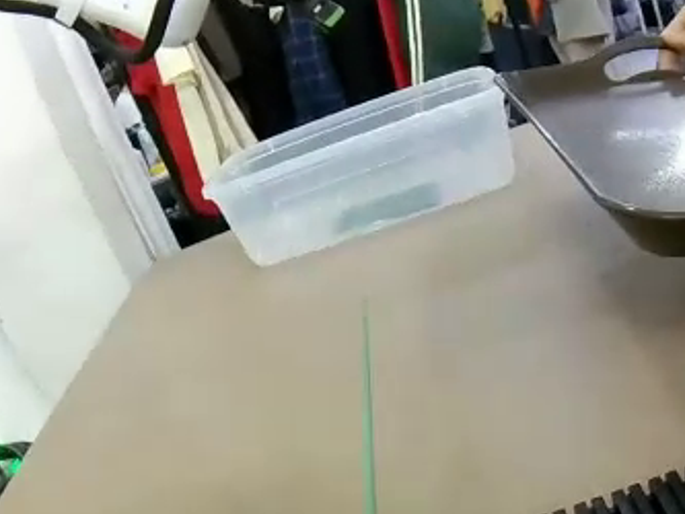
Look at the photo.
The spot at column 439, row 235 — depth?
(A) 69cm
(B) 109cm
A
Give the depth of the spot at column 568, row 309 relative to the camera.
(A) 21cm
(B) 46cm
B
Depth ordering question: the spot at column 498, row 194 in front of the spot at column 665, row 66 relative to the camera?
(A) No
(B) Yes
A
